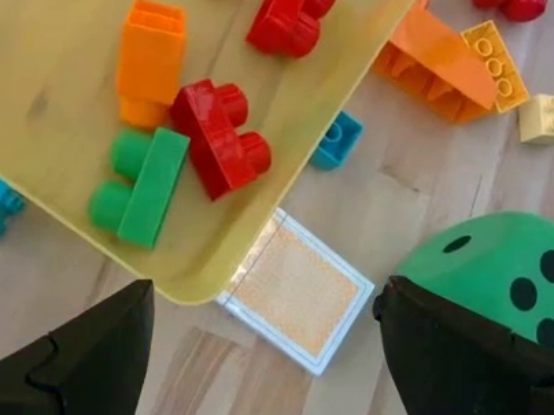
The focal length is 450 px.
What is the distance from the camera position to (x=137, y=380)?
89mm

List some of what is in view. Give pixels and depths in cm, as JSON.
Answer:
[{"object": "white-framed square tile", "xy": [296, 289], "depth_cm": 26.3}]

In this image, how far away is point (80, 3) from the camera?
0.858 feet

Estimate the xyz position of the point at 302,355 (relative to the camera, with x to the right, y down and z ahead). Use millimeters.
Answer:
(14, 86, 258)

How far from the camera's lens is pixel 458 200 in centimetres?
33.5

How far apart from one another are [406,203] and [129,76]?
0.661ft

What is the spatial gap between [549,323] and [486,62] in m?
0.187

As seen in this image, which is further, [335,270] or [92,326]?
[335,270]

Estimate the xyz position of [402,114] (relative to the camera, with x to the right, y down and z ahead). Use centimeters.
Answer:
(8.8, -6.6, 33.0)

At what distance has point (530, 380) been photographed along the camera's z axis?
0.207ft

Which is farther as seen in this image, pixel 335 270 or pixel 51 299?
pixel 335 270

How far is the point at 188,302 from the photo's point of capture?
0.674 feet

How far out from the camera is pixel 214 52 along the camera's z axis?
287 mm

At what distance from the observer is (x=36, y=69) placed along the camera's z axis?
0.808ft

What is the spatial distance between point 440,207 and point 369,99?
92mm

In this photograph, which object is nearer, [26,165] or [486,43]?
[26,165]

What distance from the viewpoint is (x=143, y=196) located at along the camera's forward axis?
22.7cm

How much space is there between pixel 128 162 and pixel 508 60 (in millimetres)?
278
